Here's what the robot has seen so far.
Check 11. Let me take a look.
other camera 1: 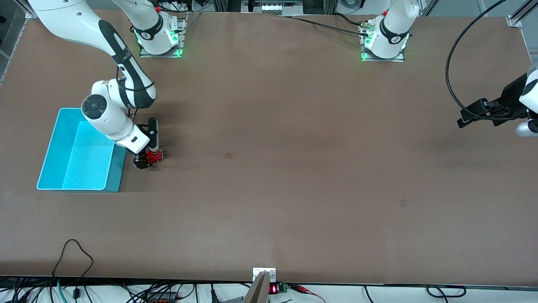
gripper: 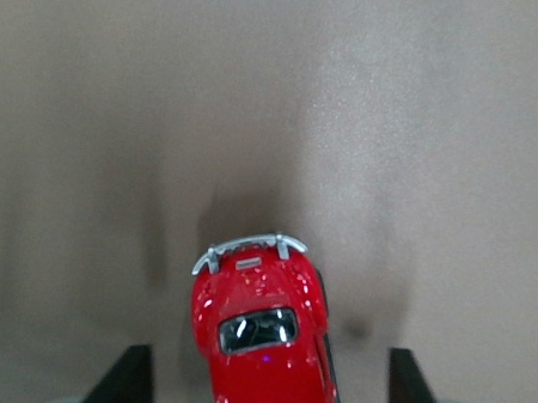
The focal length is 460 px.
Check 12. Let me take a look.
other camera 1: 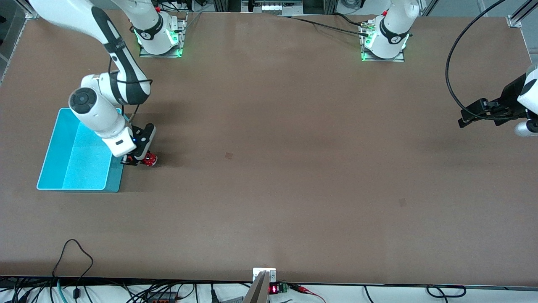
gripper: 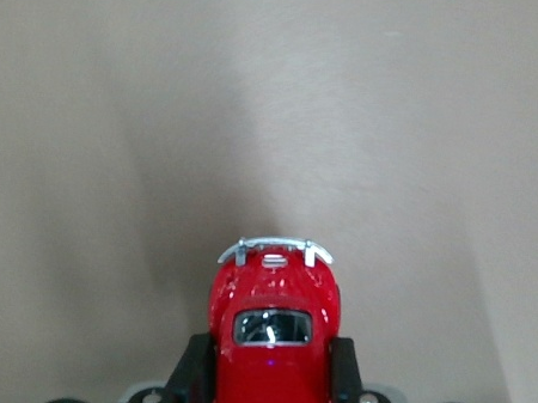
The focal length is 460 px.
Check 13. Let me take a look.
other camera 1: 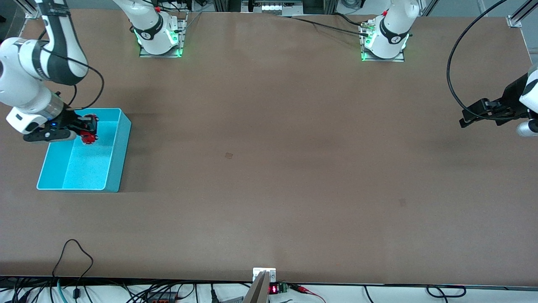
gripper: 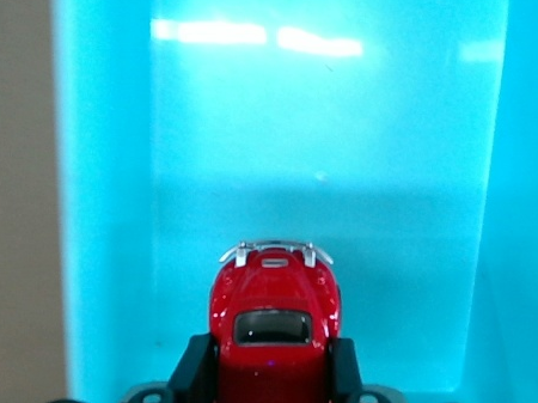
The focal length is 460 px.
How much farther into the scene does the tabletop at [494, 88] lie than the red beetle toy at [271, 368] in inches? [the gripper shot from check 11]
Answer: about 1.1 in
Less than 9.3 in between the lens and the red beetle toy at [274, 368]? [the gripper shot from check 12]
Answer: yes
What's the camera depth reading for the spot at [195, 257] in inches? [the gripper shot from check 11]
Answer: about 6.8 in
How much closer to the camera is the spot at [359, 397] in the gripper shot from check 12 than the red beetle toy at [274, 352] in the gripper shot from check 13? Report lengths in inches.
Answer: 0.9 in
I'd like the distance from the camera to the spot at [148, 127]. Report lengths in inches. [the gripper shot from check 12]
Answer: about 9.0 in
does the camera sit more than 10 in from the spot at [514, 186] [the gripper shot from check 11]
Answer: no
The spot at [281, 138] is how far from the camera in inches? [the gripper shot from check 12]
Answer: about 9.1 in
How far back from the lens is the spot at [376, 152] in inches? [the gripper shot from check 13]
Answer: about 11.6 in
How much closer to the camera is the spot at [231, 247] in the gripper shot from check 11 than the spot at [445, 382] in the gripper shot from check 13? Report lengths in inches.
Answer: 6.1 in
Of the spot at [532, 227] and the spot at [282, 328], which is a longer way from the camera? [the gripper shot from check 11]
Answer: the spot at [532, 227]
